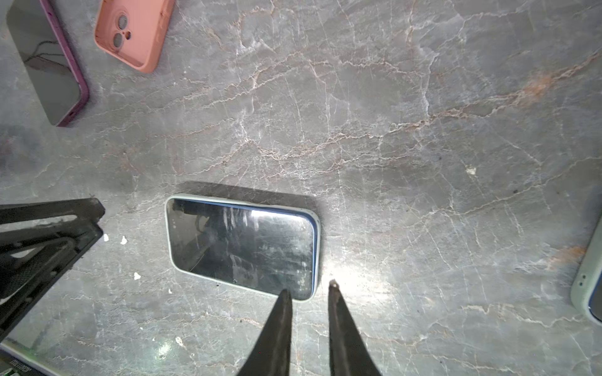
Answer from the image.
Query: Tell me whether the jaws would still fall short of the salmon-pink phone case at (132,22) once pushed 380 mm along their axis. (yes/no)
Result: No
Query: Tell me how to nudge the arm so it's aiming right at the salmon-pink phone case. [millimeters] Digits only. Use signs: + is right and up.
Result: (-175, 124)
